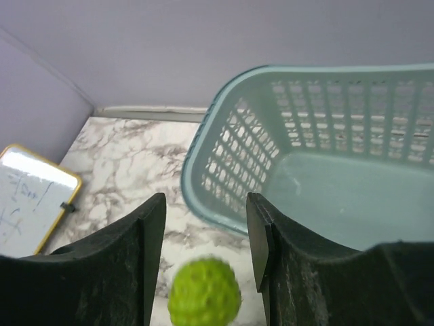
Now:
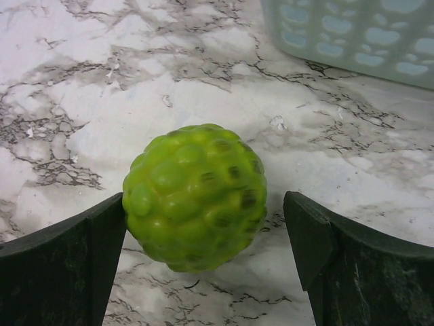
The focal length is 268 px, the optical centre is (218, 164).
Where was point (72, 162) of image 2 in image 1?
[166, 285]
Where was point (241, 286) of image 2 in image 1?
out of view
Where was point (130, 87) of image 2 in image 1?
[194, 247]
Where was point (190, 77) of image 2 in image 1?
[222, 245]
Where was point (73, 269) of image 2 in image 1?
on the gripper
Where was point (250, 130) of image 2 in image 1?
[248, 276]
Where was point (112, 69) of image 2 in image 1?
[186, 236]
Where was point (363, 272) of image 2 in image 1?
on the gripper
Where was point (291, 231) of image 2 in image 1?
on the gripper
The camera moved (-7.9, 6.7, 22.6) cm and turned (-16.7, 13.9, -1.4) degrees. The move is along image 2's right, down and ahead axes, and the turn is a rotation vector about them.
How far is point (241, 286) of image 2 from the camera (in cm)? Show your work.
Same point in image 1: out of view, so can't triangulate
Depth by eye ≈ 16.4 cm
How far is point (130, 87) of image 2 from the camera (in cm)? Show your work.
Same point in image 1: (194, 247)
Lens distortion: small
With the camera's turn undone = (194, 247) rotated by (16.7, -13.9, 1.4) degrees = (127, 167)
Shift in y = 167 - 87 = 80 px
Pixels from centre = 167 - 164 = 3 px
Depth = (focal length × move down - pixels from centre × move ahead) / shift = (268 × 6.7 - 3 × 22.6) / 80 = (1795.6 - 67.8) / 80 = 1727.8 / 80 = 21.6 cm
